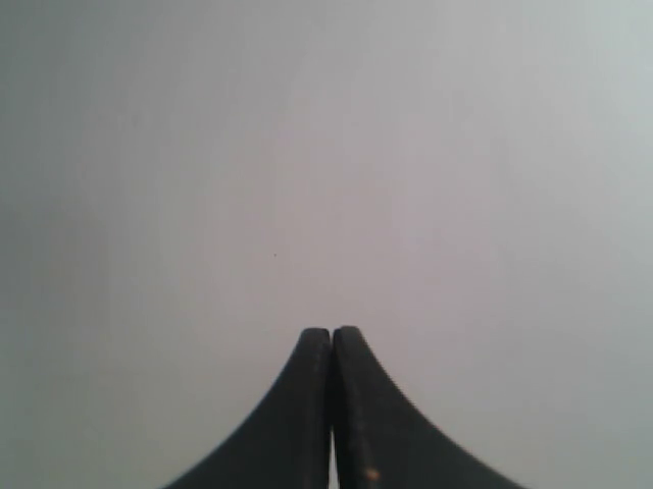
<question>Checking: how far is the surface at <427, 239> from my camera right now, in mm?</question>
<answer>About 347 mm from the camera.</answer>
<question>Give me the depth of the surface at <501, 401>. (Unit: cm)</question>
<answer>The depth is 33.0 cm.</answer>
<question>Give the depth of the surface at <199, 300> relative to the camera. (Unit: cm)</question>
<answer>It's roughly 34.5 cm from the lens.</answer>
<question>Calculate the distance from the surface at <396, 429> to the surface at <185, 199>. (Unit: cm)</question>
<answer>Roughly 30.3 cm in a straight line.</answer>
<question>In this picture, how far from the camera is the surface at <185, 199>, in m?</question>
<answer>About 0.354 m.</answer>
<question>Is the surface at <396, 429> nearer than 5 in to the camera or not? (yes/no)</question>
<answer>Yes</answer>
